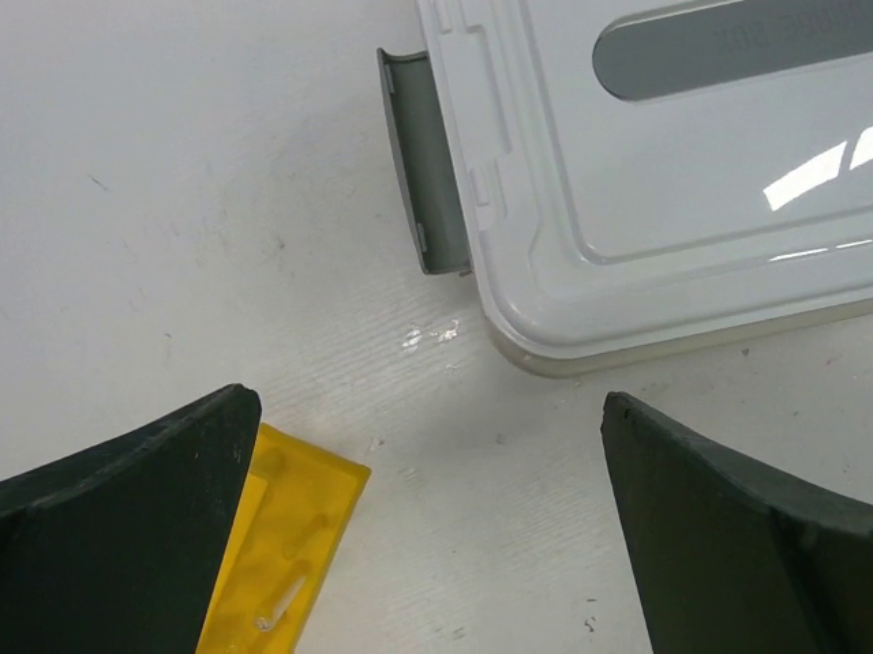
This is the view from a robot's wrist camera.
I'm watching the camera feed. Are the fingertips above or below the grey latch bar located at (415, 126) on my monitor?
In the shot, the fingertips are below the grey latch bar located at (415, 126).

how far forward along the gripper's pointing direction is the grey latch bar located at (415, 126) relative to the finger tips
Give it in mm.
About 154 mm along the axis.

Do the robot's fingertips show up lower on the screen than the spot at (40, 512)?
No.

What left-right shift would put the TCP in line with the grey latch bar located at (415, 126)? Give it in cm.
Roughly 1.1 cm to the left for the grey latch bar located at (415, 126).

